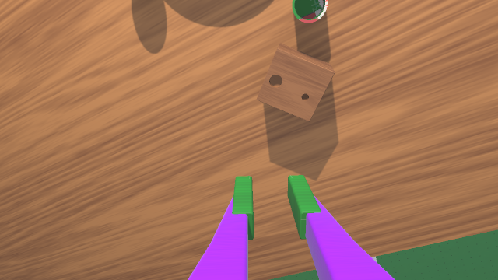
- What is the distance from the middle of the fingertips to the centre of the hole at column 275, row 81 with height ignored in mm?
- 15 mm.
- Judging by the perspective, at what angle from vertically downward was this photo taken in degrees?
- 26 degrees.
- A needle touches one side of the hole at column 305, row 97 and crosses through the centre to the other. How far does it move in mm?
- 8 mm.
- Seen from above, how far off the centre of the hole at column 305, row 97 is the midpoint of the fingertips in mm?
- 22 mm.
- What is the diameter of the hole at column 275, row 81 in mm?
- 14 mm.
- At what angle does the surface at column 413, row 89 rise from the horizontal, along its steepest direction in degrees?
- 0 degrees.
